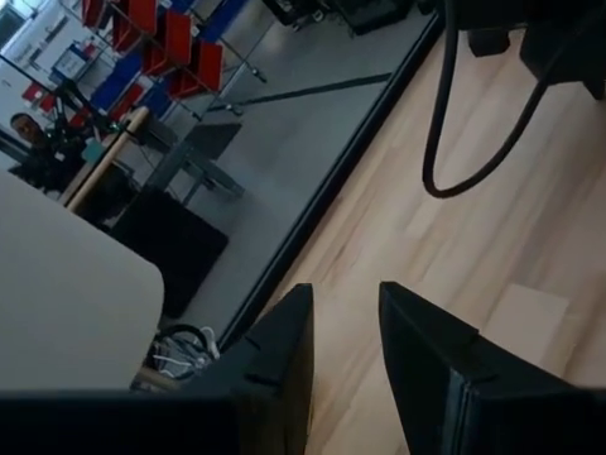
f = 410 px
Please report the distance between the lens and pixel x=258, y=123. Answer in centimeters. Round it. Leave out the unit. 338
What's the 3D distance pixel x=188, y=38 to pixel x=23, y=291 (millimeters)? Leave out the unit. 3620
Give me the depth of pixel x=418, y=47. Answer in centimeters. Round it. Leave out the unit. 56
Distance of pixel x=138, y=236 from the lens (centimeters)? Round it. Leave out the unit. 229
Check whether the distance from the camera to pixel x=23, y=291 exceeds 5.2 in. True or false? true
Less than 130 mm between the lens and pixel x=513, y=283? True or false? false
